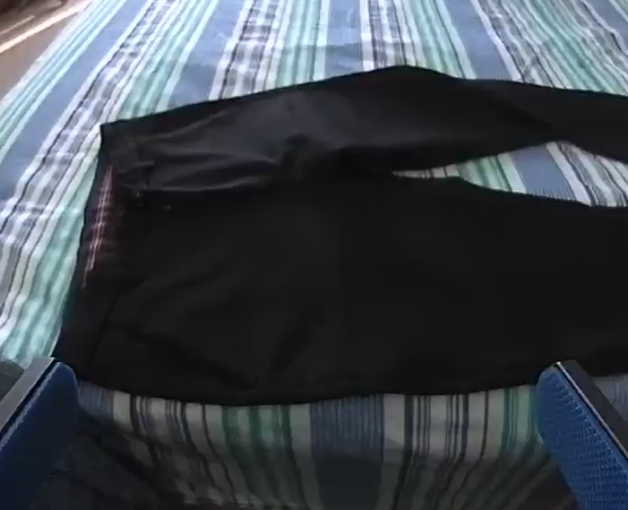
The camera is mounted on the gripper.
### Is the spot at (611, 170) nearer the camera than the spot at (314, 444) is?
No

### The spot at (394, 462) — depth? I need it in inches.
15.9

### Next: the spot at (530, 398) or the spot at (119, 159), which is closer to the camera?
spot at (530, 398)

